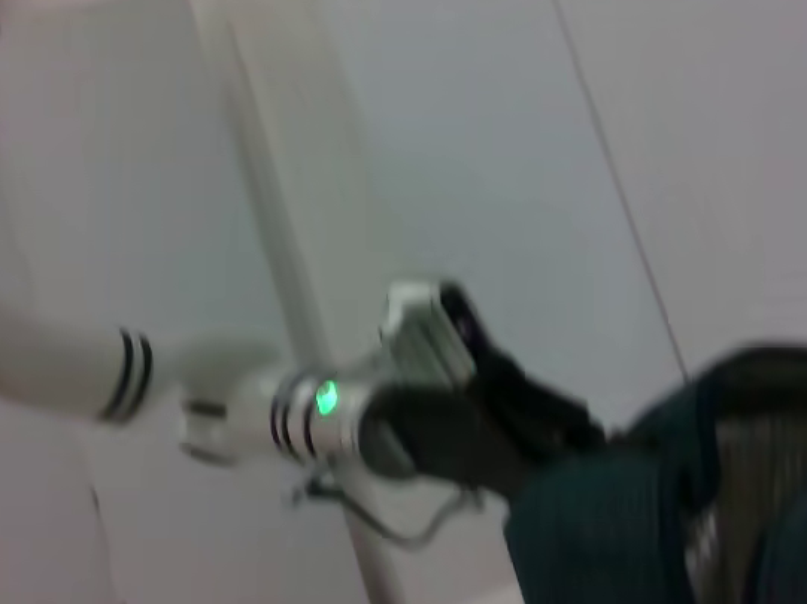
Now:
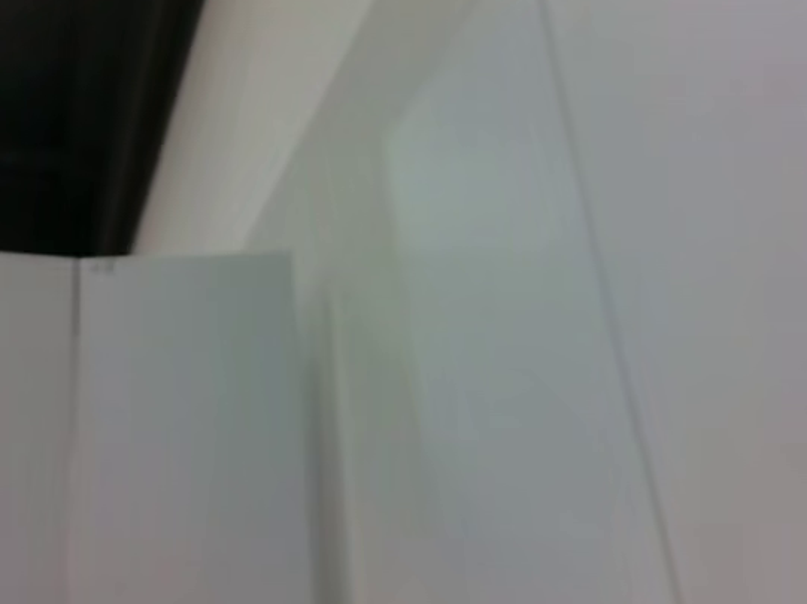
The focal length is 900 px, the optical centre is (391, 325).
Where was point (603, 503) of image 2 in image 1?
[550, 117]
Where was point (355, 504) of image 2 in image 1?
[310, 197]
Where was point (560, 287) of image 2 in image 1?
out of view
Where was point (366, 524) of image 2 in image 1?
[324, 211]
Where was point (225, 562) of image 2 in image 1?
[197, 278]
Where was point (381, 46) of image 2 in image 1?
out of view
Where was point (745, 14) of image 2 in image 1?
out of view
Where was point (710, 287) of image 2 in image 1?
out of view
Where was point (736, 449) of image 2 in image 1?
[667, 28]
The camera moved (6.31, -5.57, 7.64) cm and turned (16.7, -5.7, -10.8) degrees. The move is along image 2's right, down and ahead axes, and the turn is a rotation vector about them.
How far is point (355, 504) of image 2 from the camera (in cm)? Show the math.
Same point in image 1: (310, 197)
Lens distortion: small
With the camera's turn undone = (310, 197) rotated by (-16.7, 5.7, 10.8) degrees = (400, 455)
Parallax in y = 455 - 504 = -49 px
Pixels from centre = 455 - 325 = 130 px
Depth = (focal length * move down - pixels from centre * move ahead) / parallax = (900 * (-5.57) - 130 * 7.64) / (-49) = (-5013 - 993.2) / (-49) = -6006.2 / (-49) = 122.6 cm
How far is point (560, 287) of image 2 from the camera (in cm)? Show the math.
Same point in image 1: out of view, so can't triangulate
Depth by eye ≈ 78.5 cm
